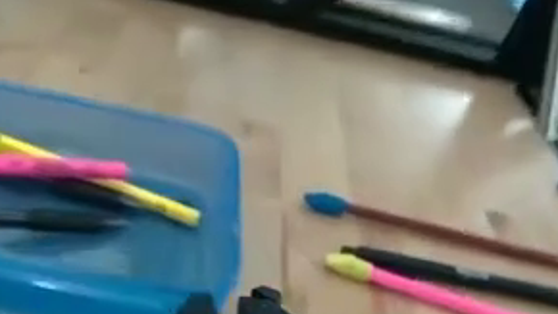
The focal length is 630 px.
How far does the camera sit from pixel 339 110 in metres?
0.512

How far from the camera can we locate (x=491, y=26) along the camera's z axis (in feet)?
2.409

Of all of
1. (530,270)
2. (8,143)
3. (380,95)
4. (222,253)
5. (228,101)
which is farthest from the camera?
(380,95)

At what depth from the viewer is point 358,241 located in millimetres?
374

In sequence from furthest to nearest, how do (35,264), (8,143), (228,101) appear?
(228,101), (8,143), (35,264)

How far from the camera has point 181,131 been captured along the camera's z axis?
0.348 m

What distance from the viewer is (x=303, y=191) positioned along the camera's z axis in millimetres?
401

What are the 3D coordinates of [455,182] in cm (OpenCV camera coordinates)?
(11.9, 1.9, 46.5)

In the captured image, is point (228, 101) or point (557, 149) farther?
point (557, 149)

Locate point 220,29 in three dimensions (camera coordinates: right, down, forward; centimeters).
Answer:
(-5.7, -11.7, 58.9)

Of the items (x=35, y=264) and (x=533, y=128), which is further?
(x=533, y=128)

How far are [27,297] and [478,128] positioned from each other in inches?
16.66

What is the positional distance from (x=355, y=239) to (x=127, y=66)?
226 millimetres

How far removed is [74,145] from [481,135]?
341 mm

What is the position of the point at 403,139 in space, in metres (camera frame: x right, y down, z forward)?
(0.090, -0.012, 0.499)

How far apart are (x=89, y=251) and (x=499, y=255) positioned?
0.818 feet

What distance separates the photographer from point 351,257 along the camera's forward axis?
345mm

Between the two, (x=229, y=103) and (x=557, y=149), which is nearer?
(x=229, y=103)

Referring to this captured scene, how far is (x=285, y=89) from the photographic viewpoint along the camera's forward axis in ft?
1.708

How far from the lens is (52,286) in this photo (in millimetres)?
229

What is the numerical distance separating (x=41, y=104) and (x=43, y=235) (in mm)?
84

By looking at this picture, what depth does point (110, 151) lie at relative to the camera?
1.145ft

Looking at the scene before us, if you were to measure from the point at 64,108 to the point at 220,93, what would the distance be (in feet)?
0.535
